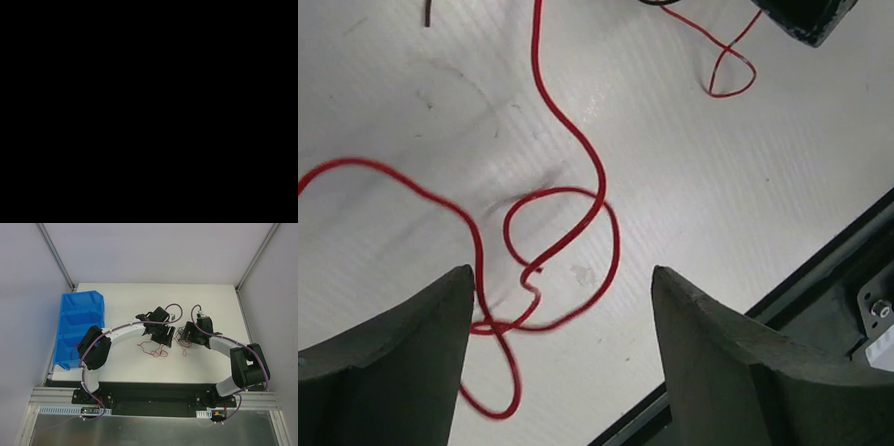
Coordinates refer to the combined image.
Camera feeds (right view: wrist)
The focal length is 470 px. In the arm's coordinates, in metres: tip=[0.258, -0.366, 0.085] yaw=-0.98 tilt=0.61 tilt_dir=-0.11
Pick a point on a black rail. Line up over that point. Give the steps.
Black rail: at (848, 240)
Spot straight below the gripper: (495, 206)
Offset right in the picture ≈ 0.250 m
Offset up in the picture ≈ -0.067 m
Picture right, in the arm's axes = (cos(yaw), sin(yaw)) = (cos(-0.98), sin(-0.98)) = (0.557, -0.830)
Picture up, in the arm's axes = (-sin(yaw), cos(yaw)) = (0.830, 0.557)
Move = offset right · picture right + offset up · picture up = 0.250 · (0.557, -0.830) + (-0.067) · (0.830, 0.557) = (0.084, -0.245) m
New position = tip + move = (0.258, -0.366) + (0.084, -0.245) = (0.342, -0.611) m
Distance to move = √(0.084² + (-0.245)²) = 0.259 m
Lined up before moving (within 0.02 m)? 0.259 ≥ 0.02, so no
